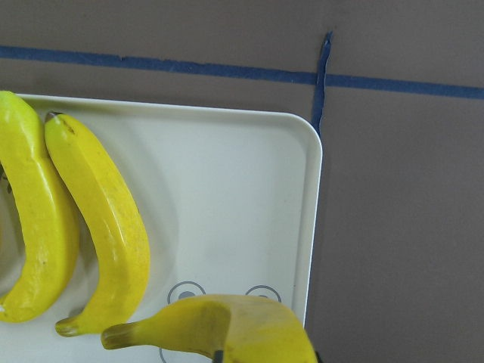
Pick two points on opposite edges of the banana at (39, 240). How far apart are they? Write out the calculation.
Physical span ≈ 15.8 cm
Edges: (39, 119), (39, 314)
Span in the image = 314 - 119 = 195 px
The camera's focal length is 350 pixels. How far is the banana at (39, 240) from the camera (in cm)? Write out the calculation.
Depth = focal length × physical span / span in the image = 350 × 15.8 / 195 = 28.4 cm
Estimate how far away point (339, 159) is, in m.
0.306
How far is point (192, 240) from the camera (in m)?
0.310
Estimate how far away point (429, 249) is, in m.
0.323
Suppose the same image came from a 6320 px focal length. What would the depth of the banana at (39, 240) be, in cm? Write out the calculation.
Depth = focal length × physical span / span in the image = 6320 × 15.8 / 195 = 512.1 cm
